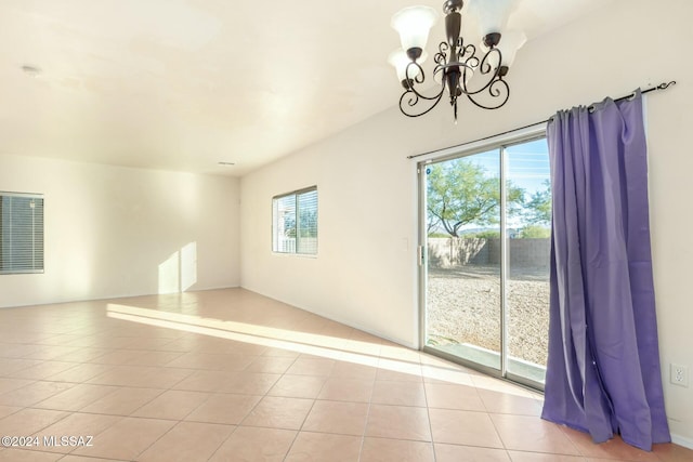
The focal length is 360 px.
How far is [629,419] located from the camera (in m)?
1.98

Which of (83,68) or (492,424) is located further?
(83,68)

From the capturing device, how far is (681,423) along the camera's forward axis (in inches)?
76.5

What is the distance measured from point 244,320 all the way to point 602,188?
4370mm

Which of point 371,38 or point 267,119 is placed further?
point 267,119

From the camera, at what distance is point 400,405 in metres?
2.49

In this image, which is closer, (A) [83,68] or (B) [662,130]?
(B) [662,130]

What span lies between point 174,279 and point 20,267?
242cm

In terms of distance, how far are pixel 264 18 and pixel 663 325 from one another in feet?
9.88

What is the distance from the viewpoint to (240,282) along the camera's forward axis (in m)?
8.20

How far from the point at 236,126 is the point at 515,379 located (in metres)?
4.04

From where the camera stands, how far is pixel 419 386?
2.80 metres

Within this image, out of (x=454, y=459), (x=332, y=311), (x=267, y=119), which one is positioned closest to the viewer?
(x=454, y=459)

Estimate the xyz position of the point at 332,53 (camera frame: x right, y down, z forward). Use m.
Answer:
(-0.10, -1.38, 2.76)

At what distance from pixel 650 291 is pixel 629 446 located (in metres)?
0.86

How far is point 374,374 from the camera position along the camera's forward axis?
9.96 feet

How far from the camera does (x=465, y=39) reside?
8.28 ft

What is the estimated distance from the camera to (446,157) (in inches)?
133

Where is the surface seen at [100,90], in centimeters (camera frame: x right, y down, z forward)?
(-231, -132, 334)

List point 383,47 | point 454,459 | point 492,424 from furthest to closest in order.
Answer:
point 383,47 > point 492,424 > point 454,459

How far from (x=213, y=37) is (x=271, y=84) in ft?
2.67

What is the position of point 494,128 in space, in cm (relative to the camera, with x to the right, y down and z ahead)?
(120, -84, 289)

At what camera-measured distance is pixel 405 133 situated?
3730 mm
